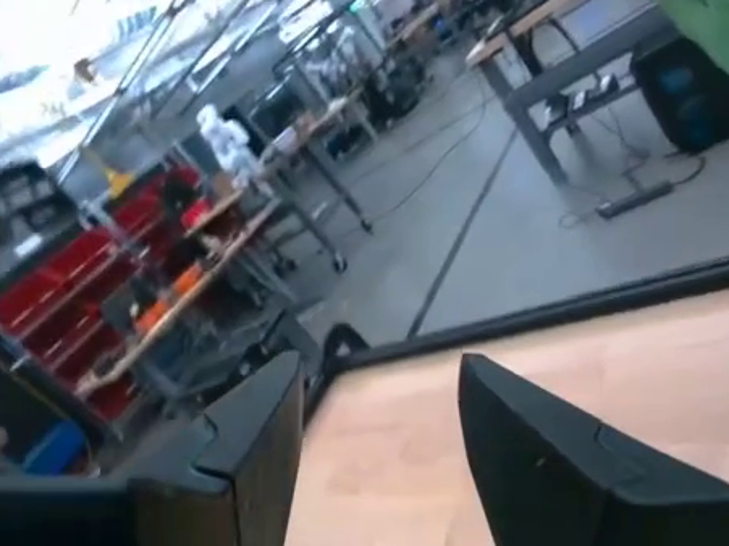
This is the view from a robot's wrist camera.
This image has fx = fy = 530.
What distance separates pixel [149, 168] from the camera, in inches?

190.5 in

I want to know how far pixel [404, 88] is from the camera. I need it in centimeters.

564.8 cm

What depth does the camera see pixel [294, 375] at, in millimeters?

88 mm

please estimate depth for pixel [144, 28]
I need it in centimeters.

452.2 cm

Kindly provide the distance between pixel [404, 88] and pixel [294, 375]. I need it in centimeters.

592.4 cm

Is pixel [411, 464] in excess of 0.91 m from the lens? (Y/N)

N

